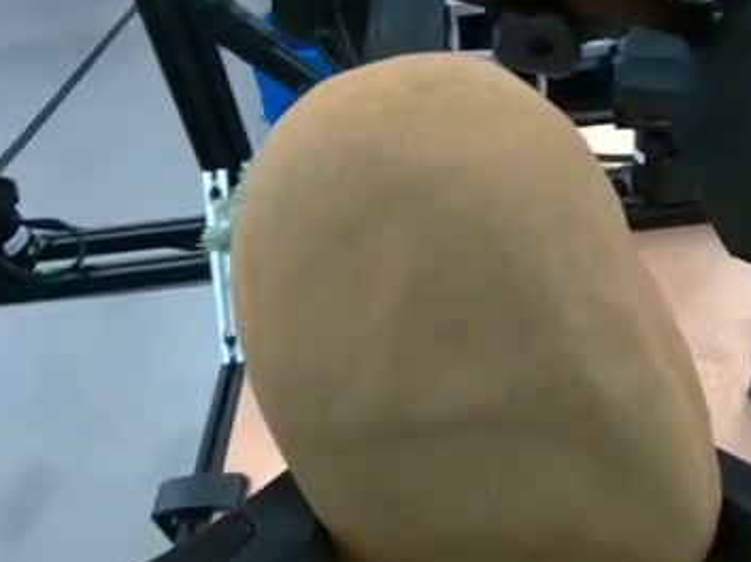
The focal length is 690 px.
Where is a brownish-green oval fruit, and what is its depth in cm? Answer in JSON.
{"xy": [473, 377], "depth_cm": 6.9}
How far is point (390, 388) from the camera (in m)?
0.070
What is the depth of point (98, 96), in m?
2.953
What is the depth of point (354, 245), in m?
0.067
